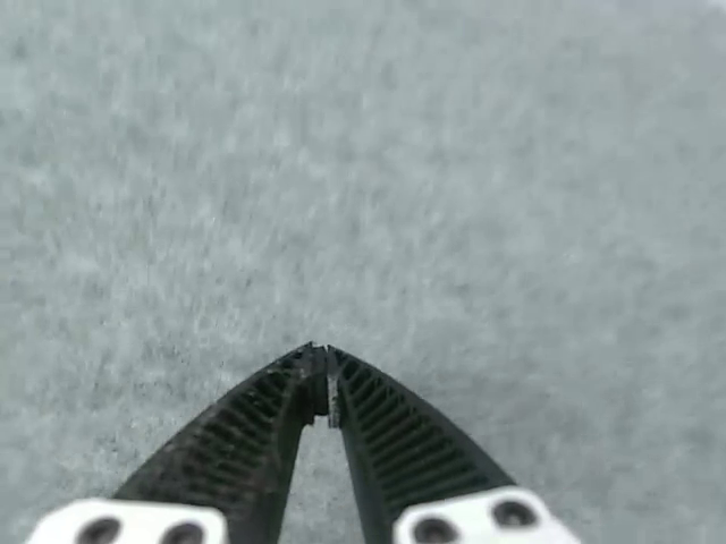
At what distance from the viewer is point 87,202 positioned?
22.3 cm

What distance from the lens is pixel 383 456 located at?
91mm

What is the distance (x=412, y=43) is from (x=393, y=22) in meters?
0.017

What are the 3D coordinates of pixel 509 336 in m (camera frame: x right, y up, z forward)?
(0.074, -0.034, 0.248)

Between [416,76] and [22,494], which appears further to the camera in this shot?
[416,76]

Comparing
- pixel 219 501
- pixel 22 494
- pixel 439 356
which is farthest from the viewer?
pixel 439 356

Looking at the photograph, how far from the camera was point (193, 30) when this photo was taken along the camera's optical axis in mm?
265

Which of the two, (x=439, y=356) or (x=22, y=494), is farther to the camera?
(x=439, y=356)

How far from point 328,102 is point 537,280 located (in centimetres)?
14.1

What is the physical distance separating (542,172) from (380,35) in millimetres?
120

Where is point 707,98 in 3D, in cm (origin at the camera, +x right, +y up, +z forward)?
(23.0, 10.9, 33.7)

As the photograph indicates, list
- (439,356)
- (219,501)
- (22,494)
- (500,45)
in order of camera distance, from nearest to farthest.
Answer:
(219,501)
(22,494)
(439,356)
(500,45)

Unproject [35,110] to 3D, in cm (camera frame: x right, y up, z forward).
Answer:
(-14.3, 6.9, 23.1)

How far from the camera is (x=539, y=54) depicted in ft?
1.039

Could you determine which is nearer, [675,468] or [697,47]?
[675,468]

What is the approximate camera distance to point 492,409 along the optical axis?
0.766ft

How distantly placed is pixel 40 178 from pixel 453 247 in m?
0.189

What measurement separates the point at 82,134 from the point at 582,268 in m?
0.251

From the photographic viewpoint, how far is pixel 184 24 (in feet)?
0.870

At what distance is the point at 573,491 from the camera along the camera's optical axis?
229mm

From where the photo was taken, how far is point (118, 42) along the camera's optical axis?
0.253 metres

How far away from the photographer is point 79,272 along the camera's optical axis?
8.36 inches

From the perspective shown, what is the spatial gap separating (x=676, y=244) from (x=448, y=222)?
0.136 metres
